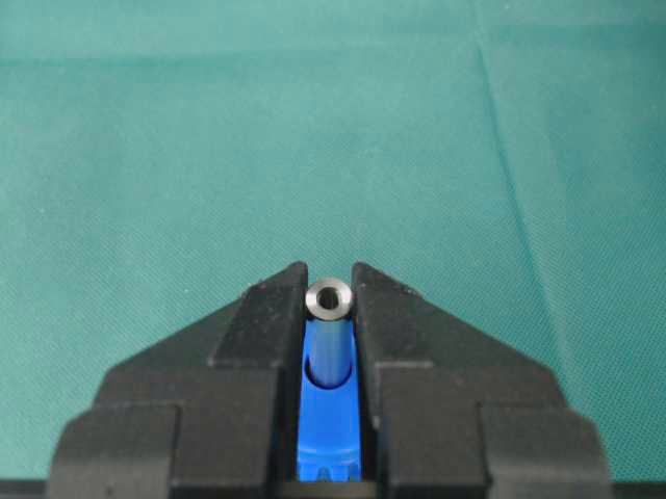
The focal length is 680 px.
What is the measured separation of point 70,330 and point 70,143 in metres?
0.08

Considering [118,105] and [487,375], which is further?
[118,105]

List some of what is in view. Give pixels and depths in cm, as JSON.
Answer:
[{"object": "gear", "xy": [331, 430], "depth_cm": 18.3}]

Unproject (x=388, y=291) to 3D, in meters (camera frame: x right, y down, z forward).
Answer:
(0.011, 0.006, 0.130)

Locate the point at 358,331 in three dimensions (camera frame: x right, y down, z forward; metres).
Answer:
(0.006, 0.015, 0.137)

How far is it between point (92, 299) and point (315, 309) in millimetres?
138

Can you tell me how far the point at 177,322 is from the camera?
0.24m

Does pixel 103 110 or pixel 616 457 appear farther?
pixel 103 110

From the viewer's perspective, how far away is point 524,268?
25.6 cm

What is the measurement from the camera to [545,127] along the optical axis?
0.935ft

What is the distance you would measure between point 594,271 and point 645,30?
13.0 centimetres

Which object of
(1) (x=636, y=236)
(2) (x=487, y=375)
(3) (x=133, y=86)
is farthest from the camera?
(3) (x=133, y=86)

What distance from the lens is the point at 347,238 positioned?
261mm

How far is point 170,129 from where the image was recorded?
0.28 meters

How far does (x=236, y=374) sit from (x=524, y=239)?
191 millimetres

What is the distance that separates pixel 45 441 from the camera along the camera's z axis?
0.23m

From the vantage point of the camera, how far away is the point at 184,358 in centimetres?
9.8

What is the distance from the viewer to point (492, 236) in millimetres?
262
